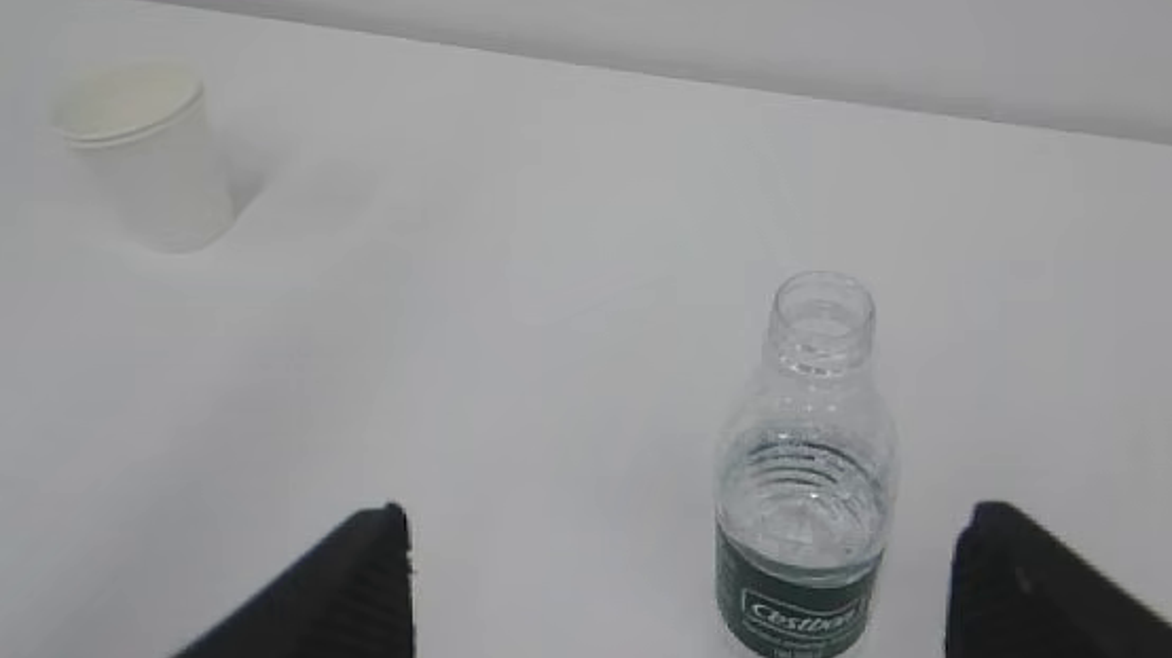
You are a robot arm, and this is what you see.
**Give your best guess for how wide the cup near (x=149, y=153) is.
A. 63 mm
B. 93 mm**
A

**Estimate the distance between the camera and the cup near (x=149, y=153).
A. 522 mm
B. 1093 mm
C. 249 mm
D. 2289 mm**
A

**What's the camera's distance to the bottle near (x=807, y=481)?
A. 68 mm
B. 317 mm
C. 190 mm
D. 114 mm**
B

**distance from the bottle near (x=807, y=481) to the cup near (x=149, y=153)?
A. 390 mm
B. 248 mm**
A

